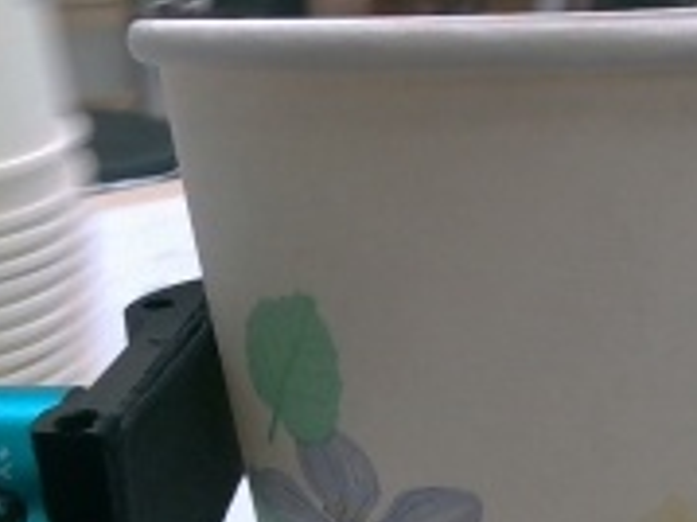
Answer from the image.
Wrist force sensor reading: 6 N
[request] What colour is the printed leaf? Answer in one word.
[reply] Green
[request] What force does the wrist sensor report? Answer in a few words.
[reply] 6 N
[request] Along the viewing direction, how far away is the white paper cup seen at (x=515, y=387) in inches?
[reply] 2.5
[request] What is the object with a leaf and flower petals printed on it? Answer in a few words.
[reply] A paper cup
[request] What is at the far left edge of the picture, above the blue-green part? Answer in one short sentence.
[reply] It is a stack of white cups.
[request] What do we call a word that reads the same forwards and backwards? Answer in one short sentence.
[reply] It is called a palindrome.
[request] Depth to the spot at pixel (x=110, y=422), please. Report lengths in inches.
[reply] 2.8
